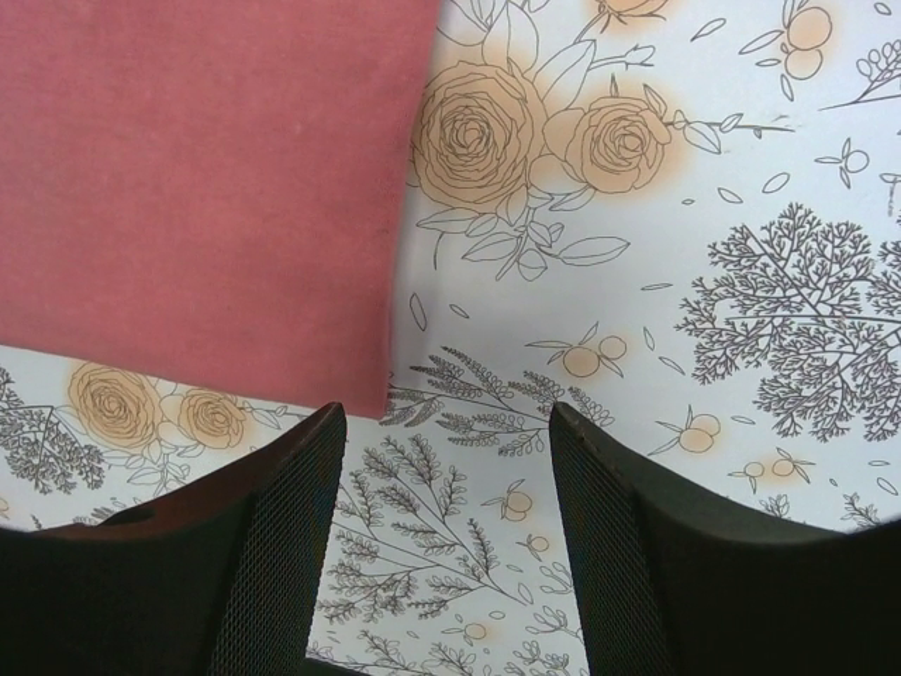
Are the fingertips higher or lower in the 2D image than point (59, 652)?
higher
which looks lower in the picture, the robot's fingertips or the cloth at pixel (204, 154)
the robot's fingertips
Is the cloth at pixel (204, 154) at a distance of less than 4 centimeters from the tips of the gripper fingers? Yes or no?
no
